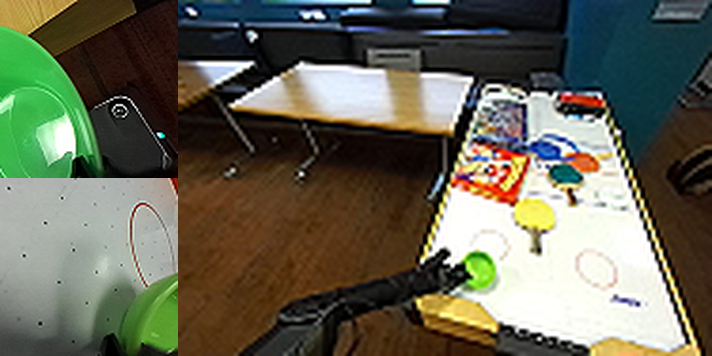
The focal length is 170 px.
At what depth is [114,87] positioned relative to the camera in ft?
3.17

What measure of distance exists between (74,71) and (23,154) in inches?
34.43

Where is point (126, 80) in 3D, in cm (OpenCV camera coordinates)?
(18.9, -4.5, 94.0)

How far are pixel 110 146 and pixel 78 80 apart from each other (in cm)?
45.6

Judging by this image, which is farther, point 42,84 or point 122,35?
point 122,35

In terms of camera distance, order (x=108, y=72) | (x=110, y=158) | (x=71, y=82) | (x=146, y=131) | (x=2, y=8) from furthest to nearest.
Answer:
(x=108, y=72), (x=110, y=158), (x=146, y=131), (x=2, y=8), (x=71, y=82)

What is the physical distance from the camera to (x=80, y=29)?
0.24m

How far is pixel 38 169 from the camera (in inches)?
6.50

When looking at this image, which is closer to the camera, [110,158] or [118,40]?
[110,158]

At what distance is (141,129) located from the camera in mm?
644

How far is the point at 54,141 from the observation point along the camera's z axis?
0.16 metres

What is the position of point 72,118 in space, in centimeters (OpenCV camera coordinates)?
(-1.5, 2.7, 15.5)

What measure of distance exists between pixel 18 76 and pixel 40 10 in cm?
7.9

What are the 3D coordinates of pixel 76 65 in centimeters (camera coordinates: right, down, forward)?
(-7.5, -14.1, 101.7)

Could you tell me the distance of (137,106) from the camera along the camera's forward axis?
2.134 ft

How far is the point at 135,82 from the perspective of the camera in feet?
3.04

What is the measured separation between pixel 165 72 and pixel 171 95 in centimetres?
11.2

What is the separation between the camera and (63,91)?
118 millimetres

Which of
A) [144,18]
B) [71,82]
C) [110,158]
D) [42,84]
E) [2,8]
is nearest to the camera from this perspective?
[71,82]

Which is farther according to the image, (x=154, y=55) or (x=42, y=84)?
(x=154, y=55)

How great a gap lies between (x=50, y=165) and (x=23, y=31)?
150mm

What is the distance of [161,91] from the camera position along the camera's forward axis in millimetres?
894

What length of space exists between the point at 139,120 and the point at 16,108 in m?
0.54
